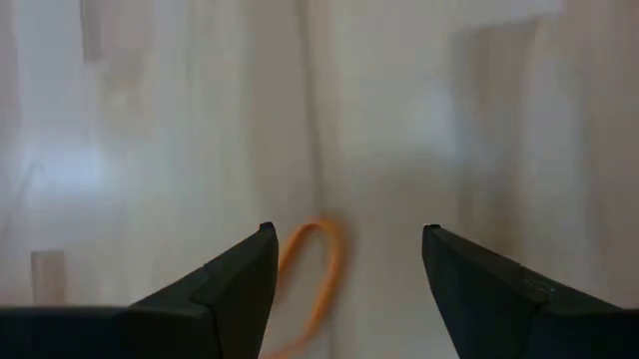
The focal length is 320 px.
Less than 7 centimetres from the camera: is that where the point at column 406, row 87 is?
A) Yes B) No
B) No
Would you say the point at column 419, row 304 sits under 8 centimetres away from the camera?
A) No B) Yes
A) No
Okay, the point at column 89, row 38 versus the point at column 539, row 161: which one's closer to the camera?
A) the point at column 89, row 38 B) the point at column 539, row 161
B) the point at column 539, row 161
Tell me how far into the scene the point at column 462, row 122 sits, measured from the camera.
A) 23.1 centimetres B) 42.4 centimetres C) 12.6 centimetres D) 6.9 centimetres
C) 12.6 centimetres
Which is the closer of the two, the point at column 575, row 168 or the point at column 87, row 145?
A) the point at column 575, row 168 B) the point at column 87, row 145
A) the point at column 575, row 168
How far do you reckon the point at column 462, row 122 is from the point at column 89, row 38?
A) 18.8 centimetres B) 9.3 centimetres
A) 18.8 centimetres
